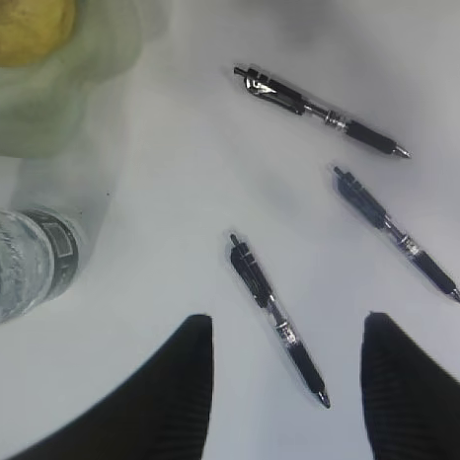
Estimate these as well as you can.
> Should the end effector go left or right so it's aligned with the bottle at <24, 256>?
left
> Should the end effector go left or right so it's aligned with the black pen at <350, 188>?
right
